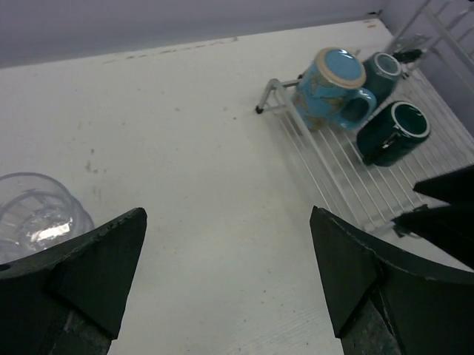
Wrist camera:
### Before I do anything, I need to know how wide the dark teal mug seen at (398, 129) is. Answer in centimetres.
7.9

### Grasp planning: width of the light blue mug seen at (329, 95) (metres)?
0.117

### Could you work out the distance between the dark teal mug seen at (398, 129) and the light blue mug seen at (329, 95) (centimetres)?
12.0

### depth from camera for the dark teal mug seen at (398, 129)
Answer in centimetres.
44.6

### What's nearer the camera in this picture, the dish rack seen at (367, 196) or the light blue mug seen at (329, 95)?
light blue mug

